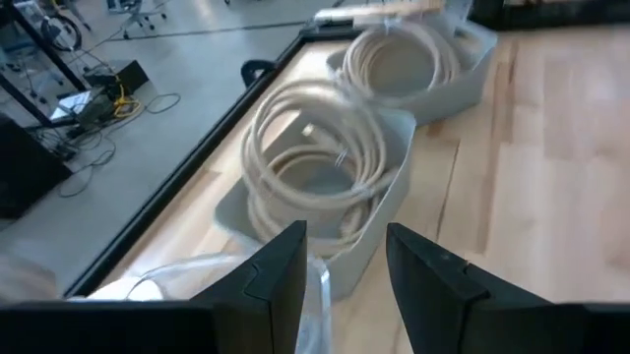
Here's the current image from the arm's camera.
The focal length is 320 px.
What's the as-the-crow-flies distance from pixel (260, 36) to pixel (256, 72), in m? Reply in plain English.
In the real scene, pixel (260, 36) and pixel (256, 72) are separated by 3.27 m, point to point.
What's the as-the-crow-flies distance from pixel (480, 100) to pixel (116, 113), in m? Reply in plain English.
In the real scene, pixel (480, 100) and pixel (116, 113) are separated by 3.86 m, point to point.
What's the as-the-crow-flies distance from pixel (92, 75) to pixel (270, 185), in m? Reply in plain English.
In the real scene, pixel (92, 75) and pixel (270, 185) are separated by 4.32 m, point to point.
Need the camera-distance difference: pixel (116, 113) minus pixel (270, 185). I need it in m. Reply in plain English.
Pixel (116, 113) is farther from the camera than pixel (270, 185) by 3.11 m.
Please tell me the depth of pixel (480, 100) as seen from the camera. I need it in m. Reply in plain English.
From the lens, pixel (480, 100) is about 0.44 m away.
